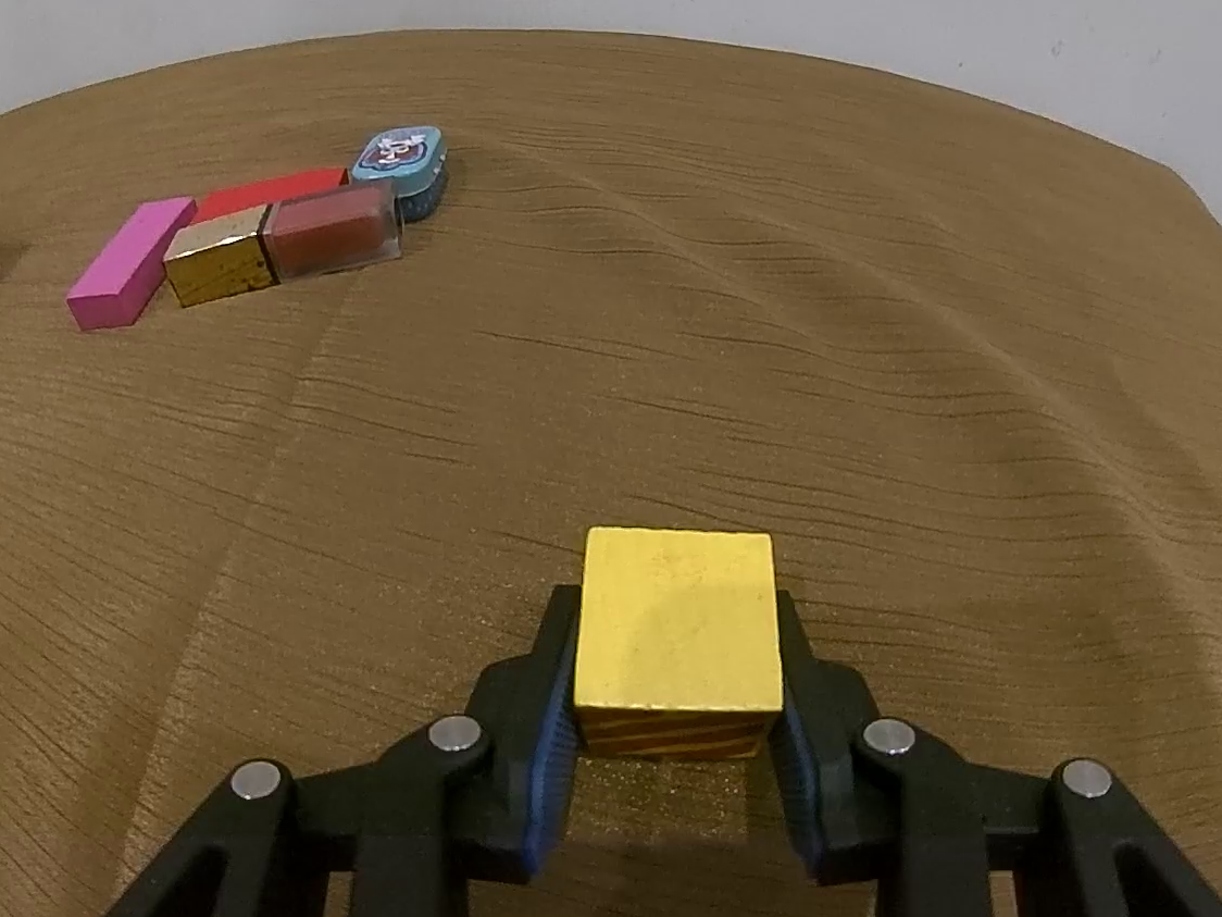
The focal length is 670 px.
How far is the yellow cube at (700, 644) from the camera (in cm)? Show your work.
Real size ≈ 2.8 cm
Opposite edges: (579, 640), (778, 647)
Apparent size = √((778 - 579)² + (647 - 640)²) = 199 px
Depth = focal length × real size / apparent size = 670 × 2.8 / 199 = 9.4 cm
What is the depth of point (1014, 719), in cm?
11.5
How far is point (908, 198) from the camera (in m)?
0.254
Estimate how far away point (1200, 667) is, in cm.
11.8
